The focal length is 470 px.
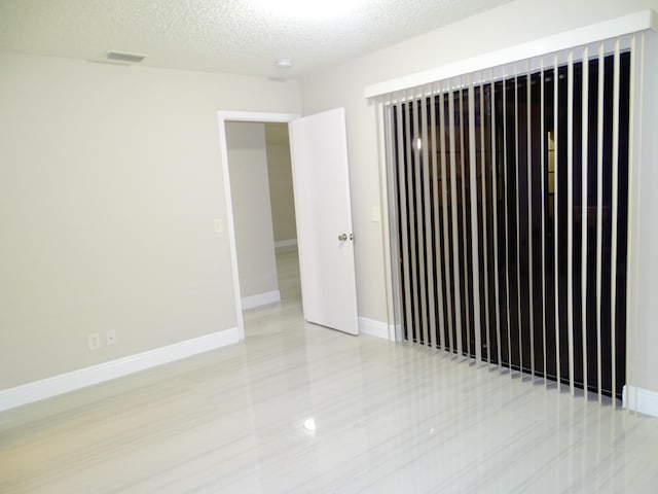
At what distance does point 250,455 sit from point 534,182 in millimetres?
2398

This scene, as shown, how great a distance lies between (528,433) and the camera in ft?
8.50

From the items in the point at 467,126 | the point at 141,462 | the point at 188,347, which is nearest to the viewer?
the point at 141,462

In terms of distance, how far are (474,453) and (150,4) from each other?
3007 mm

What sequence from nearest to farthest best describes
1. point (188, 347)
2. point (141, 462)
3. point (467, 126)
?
1. point (141, 462)
2. point (467, 126)
3. point (188, 347)

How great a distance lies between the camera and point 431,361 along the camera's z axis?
3703 mm

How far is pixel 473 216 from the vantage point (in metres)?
3.34

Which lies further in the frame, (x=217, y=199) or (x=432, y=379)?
(x=217, y=199)

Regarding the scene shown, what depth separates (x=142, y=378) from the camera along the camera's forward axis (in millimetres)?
3848

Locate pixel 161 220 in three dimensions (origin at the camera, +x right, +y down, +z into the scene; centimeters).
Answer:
(-145, -23, 408)

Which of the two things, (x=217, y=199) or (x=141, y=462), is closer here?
(x=141, y=462)

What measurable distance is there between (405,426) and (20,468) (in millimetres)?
2217

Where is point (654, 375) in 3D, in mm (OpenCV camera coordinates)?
(1852, 729, 2666)

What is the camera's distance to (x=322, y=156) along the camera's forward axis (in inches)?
175

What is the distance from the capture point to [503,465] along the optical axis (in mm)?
2338

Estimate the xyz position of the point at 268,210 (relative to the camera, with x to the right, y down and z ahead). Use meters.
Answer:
(-0.77, -0.47, 6.00)

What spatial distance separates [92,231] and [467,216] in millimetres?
2908

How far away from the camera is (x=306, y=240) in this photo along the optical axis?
4.82 m

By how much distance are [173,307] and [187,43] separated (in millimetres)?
2191

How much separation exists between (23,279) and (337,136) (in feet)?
9.06

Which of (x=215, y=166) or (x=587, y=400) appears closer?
(x=587, y=400)

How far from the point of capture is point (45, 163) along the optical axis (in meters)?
3.50

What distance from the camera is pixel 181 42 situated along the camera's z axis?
10.9 ft
